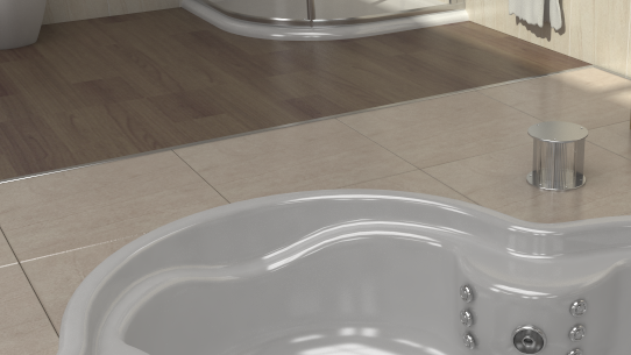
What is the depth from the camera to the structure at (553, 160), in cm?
258.5
